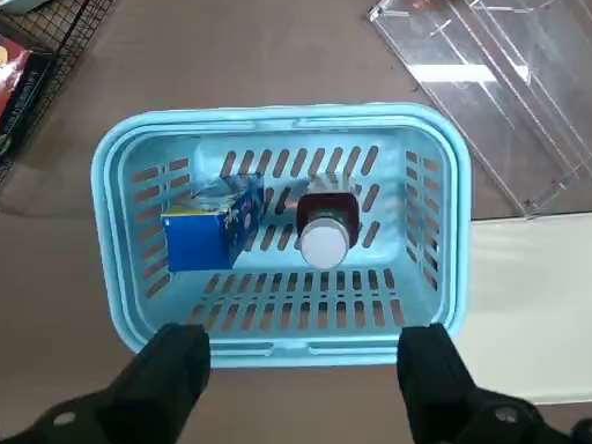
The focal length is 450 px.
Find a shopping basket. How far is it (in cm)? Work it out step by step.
Pixel: (294, 350)
Endpoints: (99, 242), (471, 231)
Span in the image = √((471 − 99)² + (242 − 231)²) = 372 px
Physical span ≈ 32.2 cm
Depth = focal length × physical span ÷ span in the image = 450 × 32.2 ÷ 372 = 39.0 cm
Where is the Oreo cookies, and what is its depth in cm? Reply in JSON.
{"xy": [205, 235], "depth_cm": 38.4}
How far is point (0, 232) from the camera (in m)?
0.578
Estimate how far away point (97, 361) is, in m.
0.612
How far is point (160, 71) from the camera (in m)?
0.534
